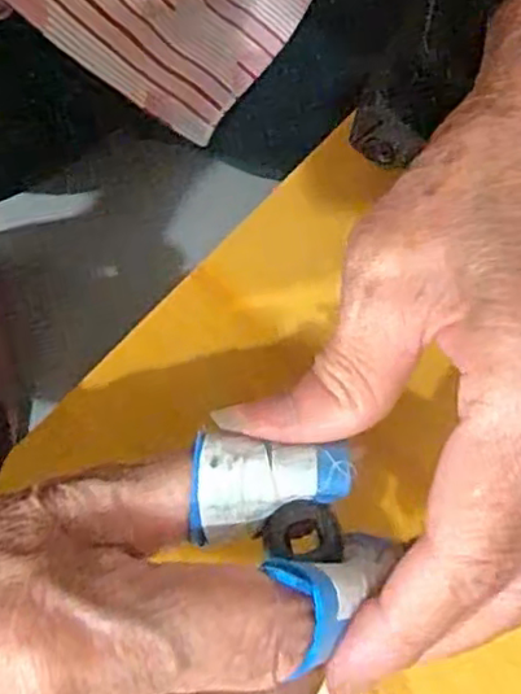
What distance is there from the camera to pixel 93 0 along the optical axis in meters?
0.26

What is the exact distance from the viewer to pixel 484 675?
24.5cm

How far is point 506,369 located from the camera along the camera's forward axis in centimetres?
13.7

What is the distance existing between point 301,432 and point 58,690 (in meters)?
0.07

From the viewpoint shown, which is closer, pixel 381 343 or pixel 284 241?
pixel 381 343

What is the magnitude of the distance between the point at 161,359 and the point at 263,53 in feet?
0.51

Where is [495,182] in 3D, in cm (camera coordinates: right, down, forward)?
(5.1, -3.6, 15.4)

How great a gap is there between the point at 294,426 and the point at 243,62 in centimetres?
21.9

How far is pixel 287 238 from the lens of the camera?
287 mm

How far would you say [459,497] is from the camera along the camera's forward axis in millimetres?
141

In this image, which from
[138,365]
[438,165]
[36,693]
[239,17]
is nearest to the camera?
[36,693]

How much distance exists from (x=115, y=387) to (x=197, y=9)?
0.17 meters

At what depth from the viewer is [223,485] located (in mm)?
168

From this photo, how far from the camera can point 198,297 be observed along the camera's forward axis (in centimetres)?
28.3

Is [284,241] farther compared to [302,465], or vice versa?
[284,241]

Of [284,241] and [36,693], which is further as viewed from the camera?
[284,241]

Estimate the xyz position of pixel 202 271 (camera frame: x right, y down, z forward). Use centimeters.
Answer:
(-2.2, -3.0, 28.5)

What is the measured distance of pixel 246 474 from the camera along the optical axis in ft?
0.55

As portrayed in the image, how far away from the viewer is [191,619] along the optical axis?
14.5 centimetres

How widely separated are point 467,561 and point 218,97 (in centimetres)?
25.8

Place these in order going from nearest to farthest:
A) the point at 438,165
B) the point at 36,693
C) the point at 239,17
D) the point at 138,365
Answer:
1. the point at 36,693
2. the point at 438,165
3. the point at 138,365
4. the point at 239,17

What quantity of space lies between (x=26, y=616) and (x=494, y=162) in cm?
12.9

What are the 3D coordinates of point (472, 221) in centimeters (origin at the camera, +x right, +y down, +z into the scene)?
(4.5, -2.7, 15.3)
